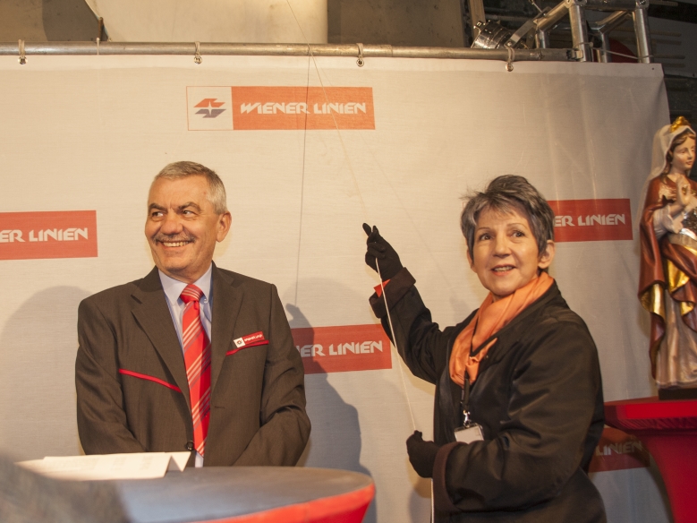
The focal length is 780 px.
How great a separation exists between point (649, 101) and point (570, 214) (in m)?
0.74

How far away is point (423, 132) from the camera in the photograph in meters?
3.67

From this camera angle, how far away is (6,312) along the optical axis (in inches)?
124

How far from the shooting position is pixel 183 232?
9.18 feet

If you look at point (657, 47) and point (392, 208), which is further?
point (657, 47)

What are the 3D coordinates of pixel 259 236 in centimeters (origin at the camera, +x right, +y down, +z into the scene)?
(-40, -11, 344)

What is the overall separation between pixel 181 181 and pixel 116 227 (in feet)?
2.04

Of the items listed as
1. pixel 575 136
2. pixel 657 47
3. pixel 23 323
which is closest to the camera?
pixel 23 323

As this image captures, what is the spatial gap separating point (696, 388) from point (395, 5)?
11.7 ft

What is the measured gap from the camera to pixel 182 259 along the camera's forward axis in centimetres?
277

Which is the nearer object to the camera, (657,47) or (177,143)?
(177,143)

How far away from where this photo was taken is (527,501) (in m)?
2.22

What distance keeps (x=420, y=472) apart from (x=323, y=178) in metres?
1.55

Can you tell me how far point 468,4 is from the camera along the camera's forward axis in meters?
5.42

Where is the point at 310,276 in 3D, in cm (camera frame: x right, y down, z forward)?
(-17, 7, 346)

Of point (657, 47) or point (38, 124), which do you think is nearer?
point (38, 124)

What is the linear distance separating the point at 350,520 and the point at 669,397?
1.89m

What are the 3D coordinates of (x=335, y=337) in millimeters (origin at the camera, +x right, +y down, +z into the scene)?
(-60, 334, 3442)

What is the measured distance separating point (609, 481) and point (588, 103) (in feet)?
5.81

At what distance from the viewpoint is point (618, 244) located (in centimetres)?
381

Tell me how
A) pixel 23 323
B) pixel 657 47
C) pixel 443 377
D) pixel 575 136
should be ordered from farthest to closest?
pixel 657 47 → pixel 575 136 → pixel 23 323 → pixel 443 377

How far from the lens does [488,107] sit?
3.78 m

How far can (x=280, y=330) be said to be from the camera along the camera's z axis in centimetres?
284
